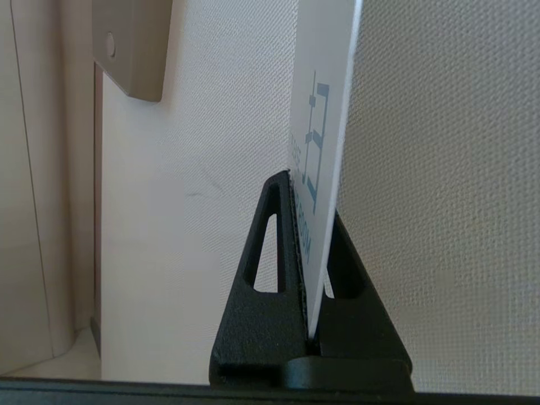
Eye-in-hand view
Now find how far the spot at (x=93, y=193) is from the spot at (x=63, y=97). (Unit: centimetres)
21.8 cm
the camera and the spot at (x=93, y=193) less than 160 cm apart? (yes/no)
yes
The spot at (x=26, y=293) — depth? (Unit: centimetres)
70.9 cm
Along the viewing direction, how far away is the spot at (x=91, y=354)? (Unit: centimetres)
85.2 cm
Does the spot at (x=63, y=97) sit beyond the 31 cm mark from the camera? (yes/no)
yes
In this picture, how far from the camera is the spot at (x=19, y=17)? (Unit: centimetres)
46.7 cm
